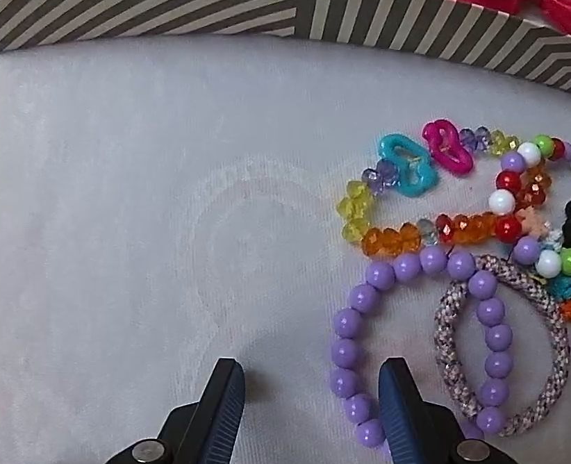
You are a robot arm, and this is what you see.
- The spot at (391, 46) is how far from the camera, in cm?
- Looks like 15.8 cm.
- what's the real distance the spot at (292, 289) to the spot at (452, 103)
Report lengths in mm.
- Around 97 mm, point to point.
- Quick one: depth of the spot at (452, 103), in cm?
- Roughly 15.6 cm.
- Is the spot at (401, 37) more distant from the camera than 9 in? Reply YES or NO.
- NO.
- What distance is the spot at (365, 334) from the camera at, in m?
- I'd say 0.130 m.
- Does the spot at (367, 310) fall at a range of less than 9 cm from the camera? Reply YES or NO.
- NO.
